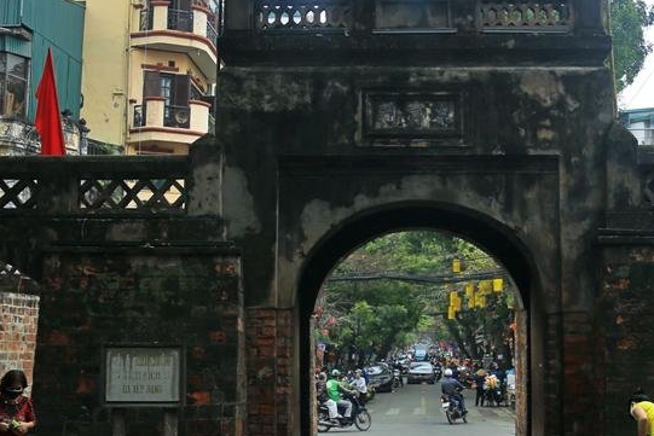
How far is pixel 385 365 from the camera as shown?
45120mm

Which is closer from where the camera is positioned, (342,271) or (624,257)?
(624,257)

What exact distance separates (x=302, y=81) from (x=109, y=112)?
20681 mm

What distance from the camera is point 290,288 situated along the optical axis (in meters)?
10.8

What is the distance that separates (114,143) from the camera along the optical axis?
30759mm

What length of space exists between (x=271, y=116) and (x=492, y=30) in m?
2.60

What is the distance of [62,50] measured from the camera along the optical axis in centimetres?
2853

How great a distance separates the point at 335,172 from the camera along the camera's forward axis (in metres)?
11.0

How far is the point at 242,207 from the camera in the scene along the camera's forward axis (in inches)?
427

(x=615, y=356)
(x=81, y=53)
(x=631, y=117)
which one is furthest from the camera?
(x=631, y=117)

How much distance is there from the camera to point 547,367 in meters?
10.8

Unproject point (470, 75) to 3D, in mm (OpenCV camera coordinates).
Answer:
(1567, -1548, 10880)

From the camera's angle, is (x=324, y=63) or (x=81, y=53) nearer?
(x=324, y=63)

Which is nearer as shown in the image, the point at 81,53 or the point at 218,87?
the point at 218,87

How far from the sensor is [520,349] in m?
15.7

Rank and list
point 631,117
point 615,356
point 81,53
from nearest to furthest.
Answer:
point 615,356 → point 81,53 → point 631,117

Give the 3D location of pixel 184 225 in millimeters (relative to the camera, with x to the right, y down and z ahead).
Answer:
(-1485, 79, 10754)

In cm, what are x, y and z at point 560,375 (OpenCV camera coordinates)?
(247, 167, 1049)

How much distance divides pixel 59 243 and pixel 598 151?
5.76 meters

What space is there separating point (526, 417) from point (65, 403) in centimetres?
663

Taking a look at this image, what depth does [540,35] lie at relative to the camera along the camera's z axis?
10.9 meters

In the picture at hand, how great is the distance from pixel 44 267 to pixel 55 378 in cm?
115

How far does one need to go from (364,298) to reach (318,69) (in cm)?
3189
